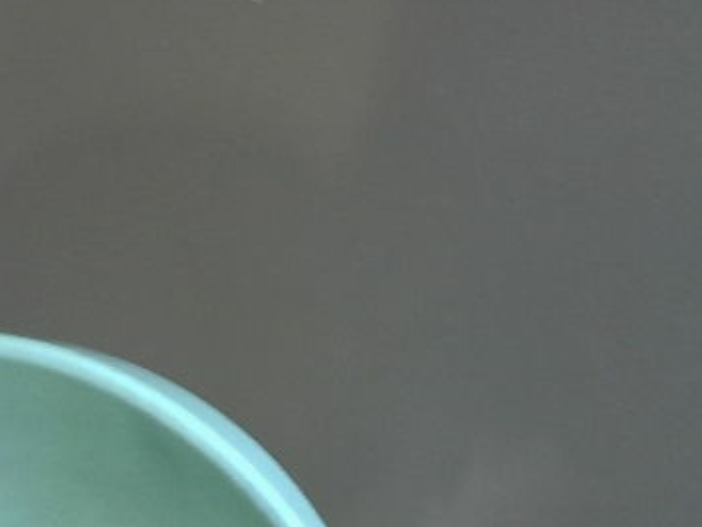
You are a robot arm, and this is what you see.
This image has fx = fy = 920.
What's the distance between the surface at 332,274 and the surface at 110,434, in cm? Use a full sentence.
Measured in 3D, the distance from the surface at 332,274 to the surface at 110,434 is 6.4 cm.
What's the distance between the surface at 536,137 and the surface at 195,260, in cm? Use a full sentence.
Measured in 3D, the distance from the surface at 536,137 to the surface at 195,260 is 8.7 cm.
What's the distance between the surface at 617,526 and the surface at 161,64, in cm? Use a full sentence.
Measured in 3D, the distance from the surface at 617,526 to the surface at 161,64 is 15.3 cm.
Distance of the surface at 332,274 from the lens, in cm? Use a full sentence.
The camera is separated from the surface at 332,274 by 22.0 cm.
